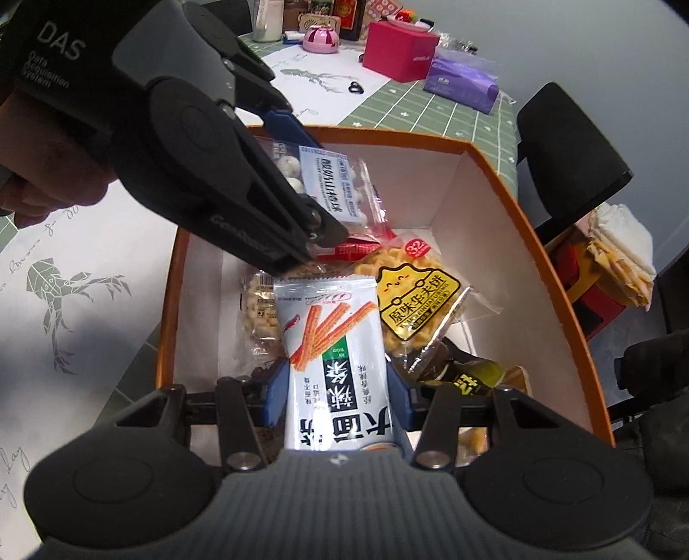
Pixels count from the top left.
Query: Pixel (x=305, y=238) is it farther from camera than pixel (x=287, y=316)?
Result: no
Query: Give the depth of pixel (x=264, y=526) relative to the camera. In cm, please. Round it.
Result: approximately 4 centimeters
Query: What's the length of the vector from pixel (x=305, y=238) to pixel (x=287, y=316) in cm? Round it.
Result: approximately 5 centimeters
